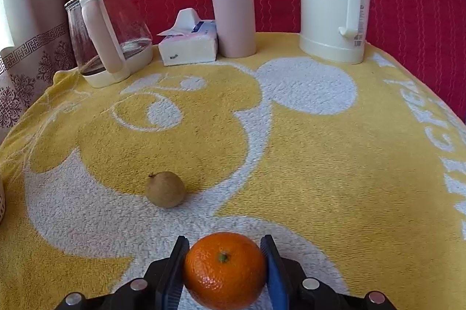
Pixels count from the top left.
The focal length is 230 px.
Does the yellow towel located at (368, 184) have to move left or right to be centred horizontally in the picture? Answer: Left
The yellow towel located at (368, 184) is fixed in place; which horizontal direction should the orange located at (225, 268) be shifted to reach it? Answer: Right
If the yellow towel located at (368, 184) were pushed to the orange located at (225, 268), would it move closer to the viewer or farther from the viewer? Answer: Closer
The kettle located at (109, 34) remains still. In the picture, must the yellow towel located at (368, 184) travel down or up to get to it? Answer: Up
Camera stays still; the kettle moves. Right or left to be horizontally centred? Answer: Right
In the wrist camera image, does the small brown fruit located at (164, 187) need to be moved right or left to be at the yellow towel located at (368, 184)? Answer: Right
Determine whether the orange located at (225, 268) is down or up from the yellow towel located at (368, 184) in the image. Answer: Down
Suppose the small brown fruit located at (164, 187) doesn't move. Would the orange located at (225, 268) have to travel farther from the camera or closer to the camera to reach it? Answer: Farther
